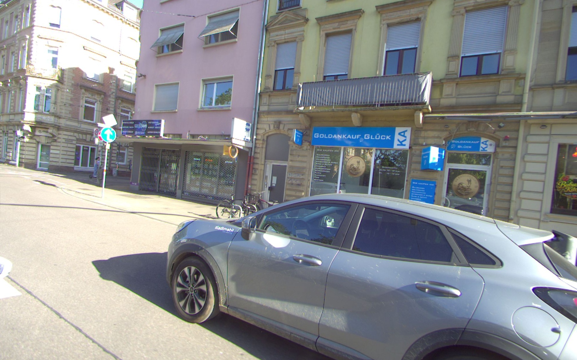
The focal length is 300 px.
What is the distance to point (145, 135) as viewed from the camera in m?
15.5

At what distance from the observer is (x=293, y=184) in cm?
1227

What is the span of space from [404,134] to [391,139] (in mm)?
449

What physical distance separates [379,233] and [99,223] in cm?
776

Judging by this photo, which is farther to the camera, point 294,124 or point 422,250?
point 294,124

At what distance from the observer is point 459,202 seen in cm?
976

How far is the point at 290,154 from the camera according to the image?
1238 cm

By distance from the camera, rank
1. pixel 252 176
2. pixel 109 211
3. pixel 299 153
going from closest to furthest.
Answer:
pixel 109 211, pixel 299 153, pixel 252 176

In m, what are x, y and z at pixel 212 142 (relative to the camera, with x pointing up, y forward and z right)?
(1.93, 13.21, -3.42)

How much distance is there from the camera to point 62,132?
2689 cm

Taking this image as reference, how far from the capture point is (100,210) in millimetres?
9836

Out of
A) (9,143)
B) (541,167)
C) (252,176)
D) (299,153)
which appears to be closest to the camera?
(541,167)

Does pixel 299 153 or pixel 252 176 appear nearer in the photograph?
pixel 299 153

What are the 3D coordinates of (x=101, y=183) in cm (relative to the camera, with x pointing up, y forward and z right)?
(31, 2051, -1300)

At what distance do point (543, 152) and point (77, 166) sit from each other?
34016 mm

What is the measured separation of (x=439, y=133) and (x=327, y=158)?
209 inches

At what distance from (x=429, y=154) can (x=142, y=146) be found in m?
15.8

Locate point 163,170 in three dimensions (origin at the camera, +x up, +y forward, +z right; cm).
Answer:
(97, 1672, -712)

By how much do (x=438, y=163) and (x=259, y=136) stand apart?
7.33m

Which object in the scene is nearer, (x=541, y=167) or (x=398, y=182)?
(x=541, y=167)

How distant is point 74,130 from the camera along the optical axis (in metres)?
27.5

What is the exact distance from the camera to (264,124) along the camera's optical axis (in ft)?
42.8

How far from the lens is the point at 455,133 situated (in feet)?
30.7
